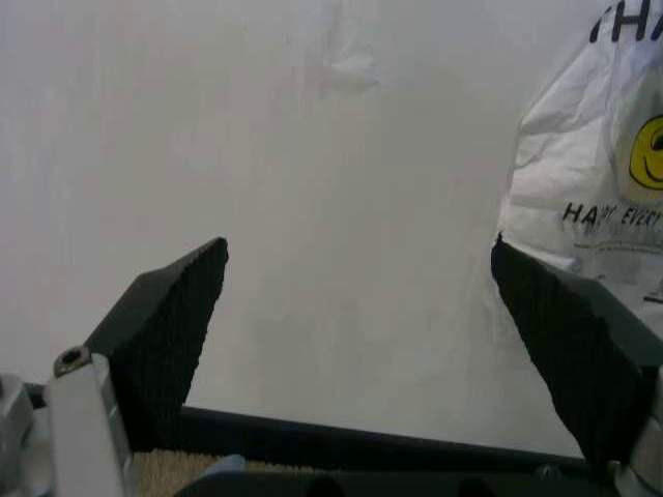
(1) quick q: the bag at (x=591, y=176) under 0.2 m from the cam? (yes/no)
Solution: no
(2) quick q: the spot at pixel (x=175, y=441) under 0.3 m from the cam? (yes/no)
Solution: no
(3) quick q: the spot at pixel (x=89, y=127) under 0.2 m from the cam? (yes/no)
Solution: no
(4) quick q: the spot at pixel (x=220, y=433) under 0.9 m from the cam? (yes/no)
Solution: yes
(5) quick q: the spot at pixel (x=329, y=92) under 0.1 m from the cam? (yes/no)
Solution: no
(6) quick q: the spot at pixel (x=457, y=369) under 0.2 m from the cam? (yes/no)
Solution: no
